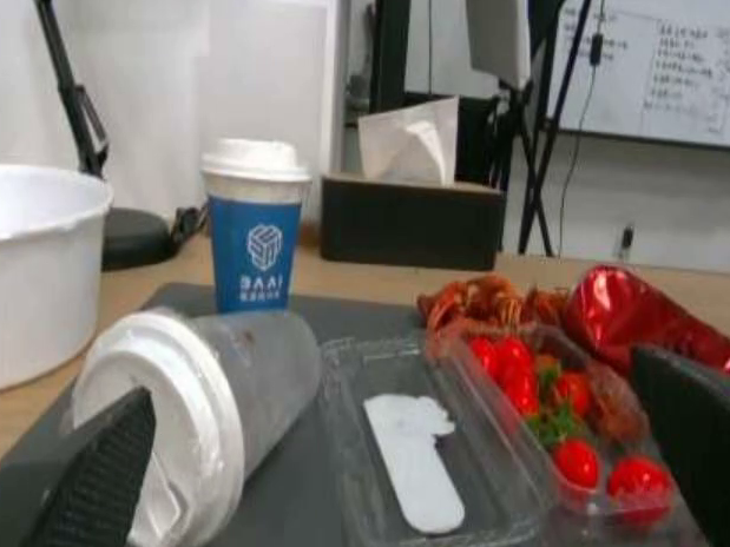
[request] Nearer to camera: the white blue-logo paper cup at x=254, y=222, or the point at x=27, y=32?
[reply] white blue-logo paper cup at x=254, y=222
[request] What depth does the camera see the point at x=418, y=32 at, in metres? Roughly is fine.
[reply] 2.45
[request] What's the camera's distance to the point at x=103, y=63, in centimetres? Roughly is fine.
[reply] 79
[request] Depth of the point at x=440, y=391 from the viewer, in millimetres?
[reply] 427
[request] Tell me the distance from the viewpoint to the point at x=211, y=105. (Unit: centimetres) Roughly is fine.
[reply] 76
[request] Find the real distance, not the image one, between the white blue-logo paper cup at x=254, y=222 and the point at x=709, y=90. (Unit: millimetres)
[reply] 2590
